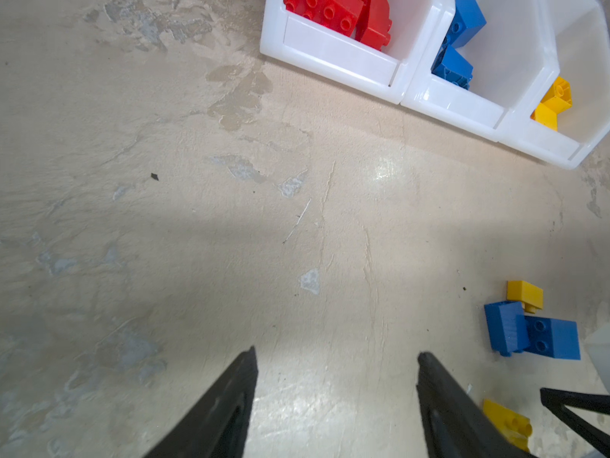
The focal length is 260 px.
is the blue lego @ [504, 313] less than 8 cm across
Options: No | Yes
Yes
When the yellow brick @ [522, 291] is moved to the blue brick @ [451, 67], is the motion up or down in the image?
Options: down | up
up
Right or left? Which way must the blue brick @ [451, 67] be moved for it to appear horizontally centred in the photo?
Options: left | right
left
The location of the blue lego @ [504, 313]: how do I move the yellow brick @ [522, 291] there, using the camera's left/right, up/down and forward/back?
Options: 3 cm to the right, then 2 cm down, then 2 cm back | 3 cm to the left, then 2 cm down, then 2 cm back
3 cm to the left, then 2 cm down, then 2 cm back
